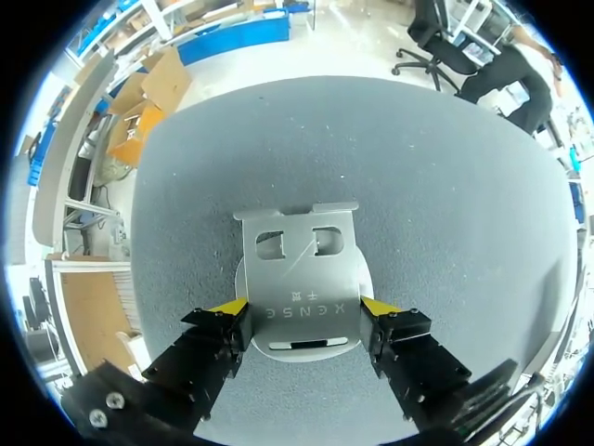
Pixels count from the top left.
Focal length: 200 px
How far away from the viewer does the silver metal phone stand at x=302, y=269 sit?
(A) 36 mm
(B) 173 mm
(C) 60 mm
(D) 102 mm
Answer: (D) 102 mm
Say the depth of pixel x=192, y=126.
(A) 141 mm
(B) 236 mm
(C) 84 mm
(D) 50 mm
Answer: (A) 141 mm
Check whether pixel x=305, y=74 lies at a greater depth than pixel x=317, y=252.
(A) Yes
(B) No
Answer: (A) Yes
